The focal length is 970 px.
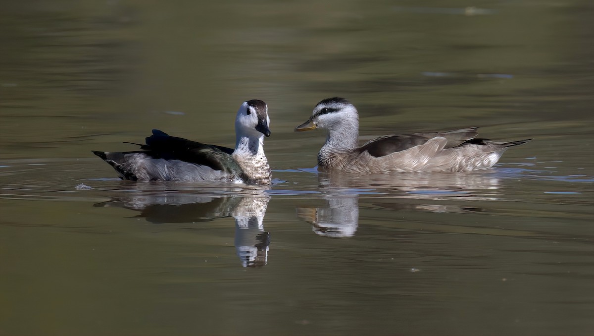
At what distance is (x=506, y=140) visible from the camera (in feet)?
46.5

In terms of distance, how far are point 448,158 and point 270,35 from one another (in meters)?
13.8

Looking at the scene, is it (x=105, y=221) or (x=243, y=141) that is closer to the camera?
(x=105, y=221)

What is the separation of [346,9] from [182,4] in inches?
214

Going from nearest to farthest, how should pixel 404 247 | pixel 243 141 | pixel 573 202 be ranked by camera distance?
pixel 404 247 < pixel 573 202 < pixel 243 141

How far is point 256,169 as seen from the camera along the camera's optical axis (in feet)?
37.1

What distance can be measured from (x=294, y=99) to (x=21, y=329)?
11.8 metres

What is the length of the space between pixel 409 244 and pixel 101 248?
96.4 inches

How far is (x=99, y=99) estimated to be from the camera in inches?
704

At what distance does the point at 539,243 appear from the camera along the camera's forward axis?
304 inches

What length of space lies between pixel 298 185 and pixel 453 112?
18.8 feet

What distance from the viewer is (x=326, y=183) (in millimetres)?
11836

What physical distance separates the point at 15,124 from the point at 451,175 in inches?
282

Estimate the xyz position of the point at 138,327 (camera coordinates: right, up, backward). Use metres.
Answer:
(-0.96, -0.96, -5.84)

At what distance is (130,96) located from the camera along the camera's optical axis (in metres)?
18.4

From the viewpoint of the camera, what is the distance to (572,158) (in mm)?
12562

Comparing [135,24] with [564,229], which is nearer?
[564,229]

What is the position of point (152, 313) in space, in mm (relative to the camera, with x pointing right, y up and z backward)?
(-911, -914, -6090)

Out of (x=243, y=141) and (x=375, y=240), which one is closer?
(x=375, y=240)

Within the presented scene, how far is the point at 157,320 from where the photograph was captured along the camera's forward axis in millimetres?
5965

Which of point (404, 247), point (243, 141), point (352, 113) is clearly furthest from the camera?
point (352, 113)

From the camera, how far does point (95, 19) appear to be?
29562mm

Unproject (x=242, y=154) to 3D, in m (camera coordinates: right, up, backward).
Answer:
(-0.64, 0.16, -11.45)
